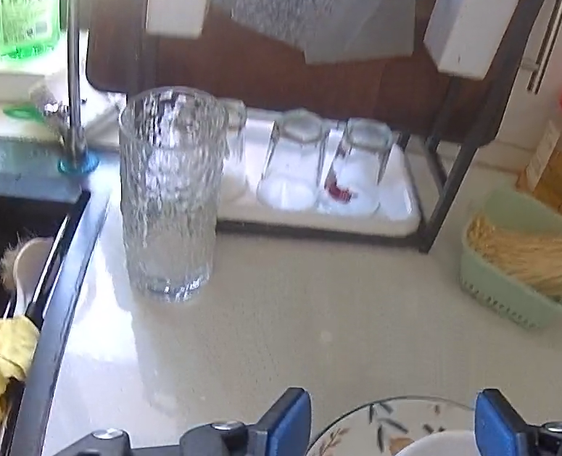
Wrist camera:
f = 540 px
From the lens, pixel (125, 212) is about 394 millimetres away.
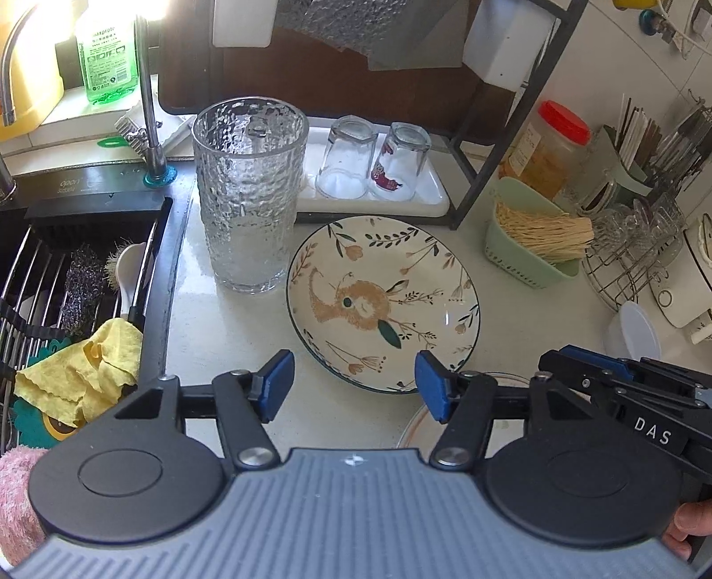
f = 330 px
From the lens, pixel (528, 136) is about 427 millimetres away.
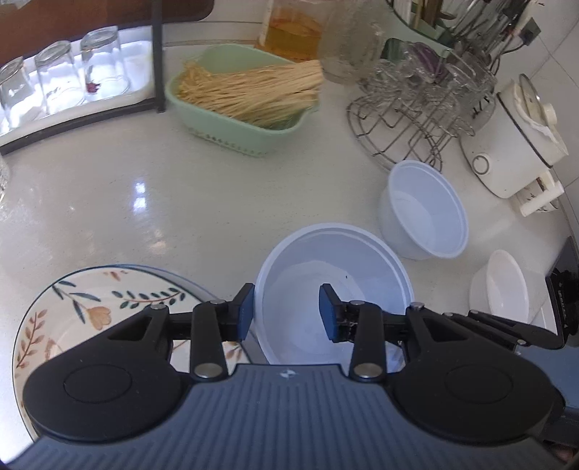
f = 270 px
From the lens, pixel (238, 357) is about 146 millimetres away.
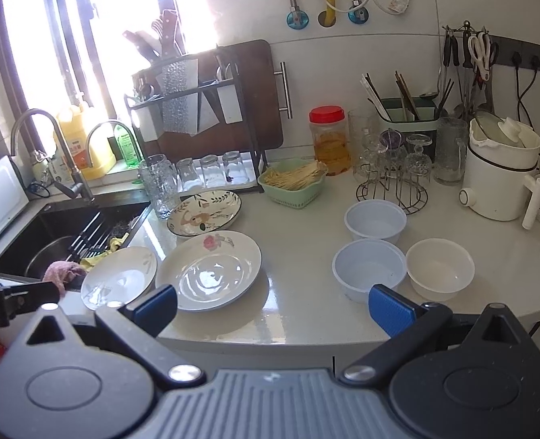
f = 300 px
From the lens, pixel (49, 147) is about 1019 millimetres away.
